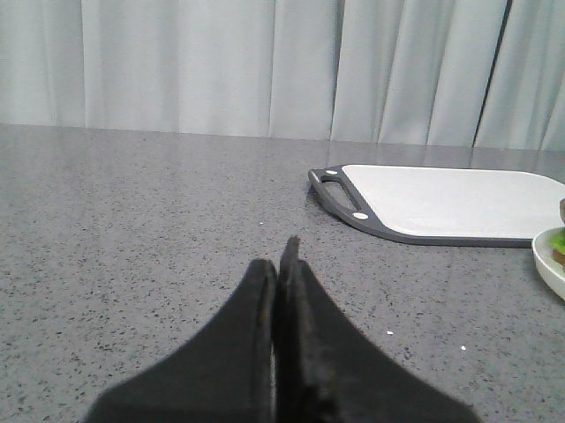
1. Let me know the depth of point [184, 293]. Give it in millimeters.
Roughly 299 millimeters from the viewpoint.
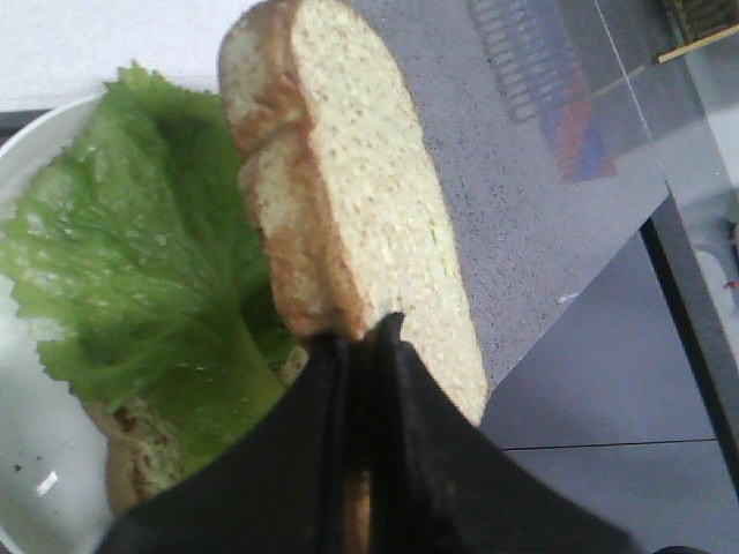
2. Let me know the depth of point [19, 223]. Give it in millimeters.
Roughly 158 millimeters from the viewpoint.
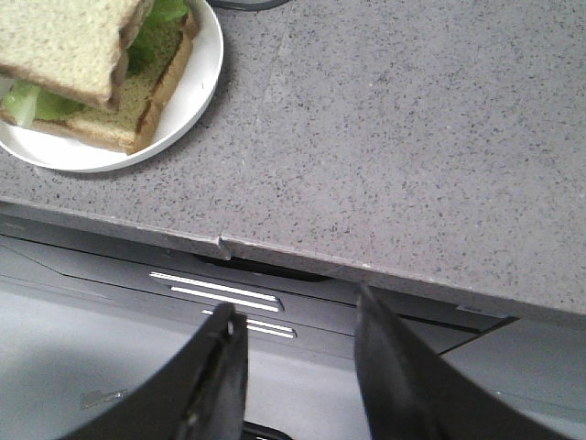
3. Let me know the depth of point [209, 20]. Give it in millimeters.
Roughly 348 millimeters from the viewpoint.
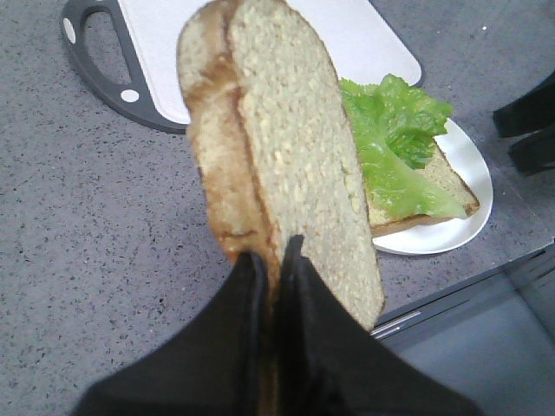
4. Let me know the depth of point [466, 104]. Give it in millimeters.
Roughly 476 millimeters from the viewpoint.
